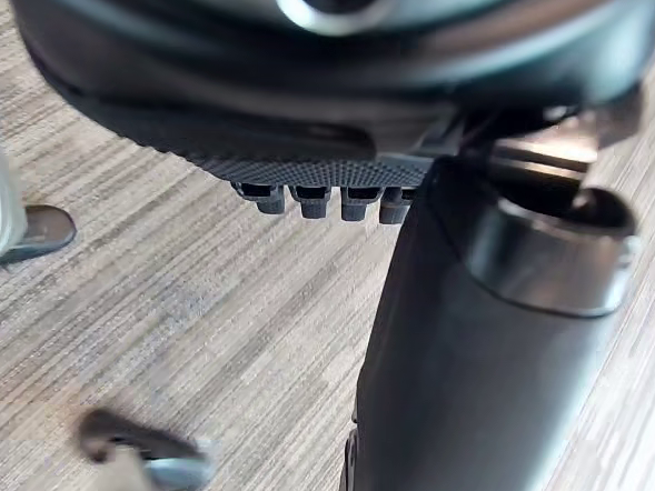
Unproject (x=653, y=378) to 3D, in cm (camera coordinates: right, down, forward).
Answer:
(112.7, 45.9, 105.6)

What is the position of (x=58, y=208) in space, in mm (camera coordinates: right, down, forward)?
(-406, -55, 522)

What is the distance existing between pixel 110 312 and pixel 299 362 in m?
0.333

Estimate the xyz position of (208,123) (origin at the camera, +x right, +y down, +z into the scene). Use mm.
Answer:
(-19, -19, 55)

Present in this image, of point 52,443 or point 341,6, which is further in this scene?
point 52,443

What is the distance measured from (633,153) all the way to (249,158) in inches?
58.95

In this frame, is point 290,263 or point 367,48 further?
point 290,263

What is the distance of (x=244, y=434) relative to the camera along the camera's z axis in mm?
599

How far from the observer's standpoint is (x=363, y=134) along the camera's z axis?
0.053 metres

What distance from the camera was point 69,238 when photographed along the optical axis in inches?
20.52

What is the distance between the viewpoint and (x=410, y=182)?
0.233ft

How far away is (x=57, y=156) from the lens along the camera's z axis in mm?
528

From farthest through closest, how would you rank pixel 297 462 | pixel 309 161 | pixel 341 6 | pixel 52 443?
pixel 297 462, pixel 52 443, pixel 309 161, pixel 341 6

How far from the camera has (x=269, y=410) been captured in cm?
62.0

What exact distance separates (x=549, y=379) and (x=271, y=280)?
0.613 m

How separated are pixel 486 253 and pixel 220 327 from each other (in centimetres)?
61.1

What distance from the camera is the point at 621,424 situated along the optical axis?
0.983m

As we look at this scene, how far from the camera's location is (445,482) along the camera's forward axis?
0.174 feet

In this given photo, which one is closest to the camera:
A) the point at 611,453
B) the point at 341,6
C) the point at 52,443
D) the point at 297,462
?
the point at 341,6

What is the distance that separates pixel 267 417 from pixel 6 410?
1.274ft

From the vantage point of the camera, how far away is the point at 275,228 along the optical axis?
647 mm

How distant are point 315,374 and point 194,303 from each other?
0.272 meters

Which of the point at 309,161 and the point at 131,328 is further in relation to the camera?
the point at 131,328
